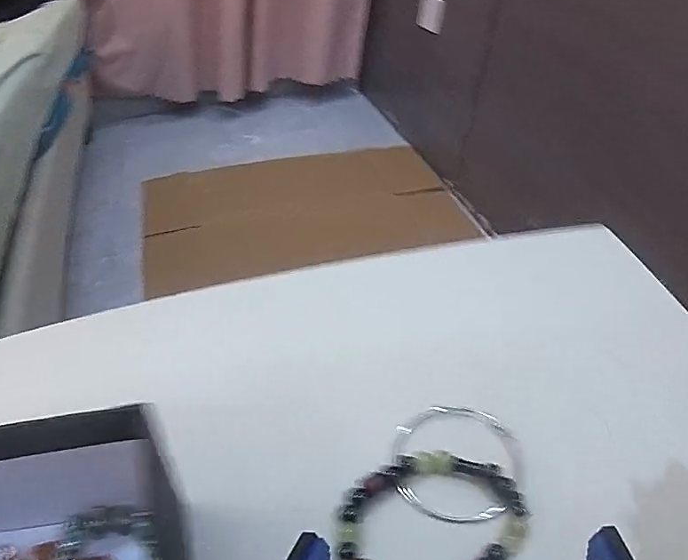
Distance (the surface at (x=565, y=15), the open black box located at (x=18, y=446)) = 93.8 cm
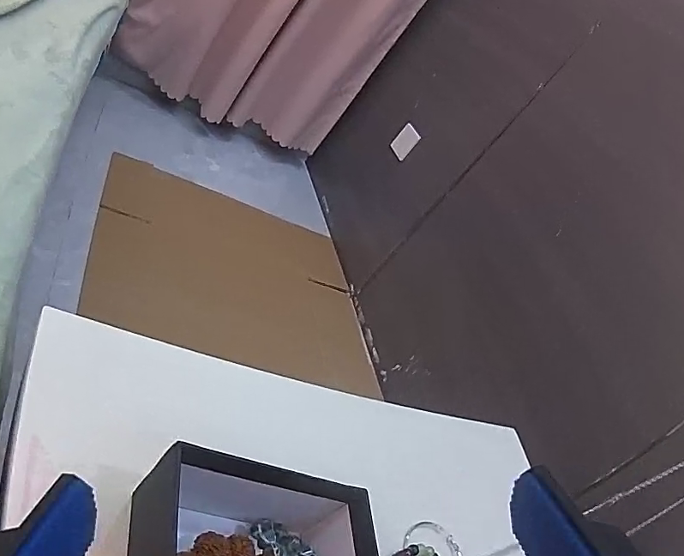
Distance (the white table located at (x=149, y=385), the surface at (x=372, y=58)) = 154.2 cm
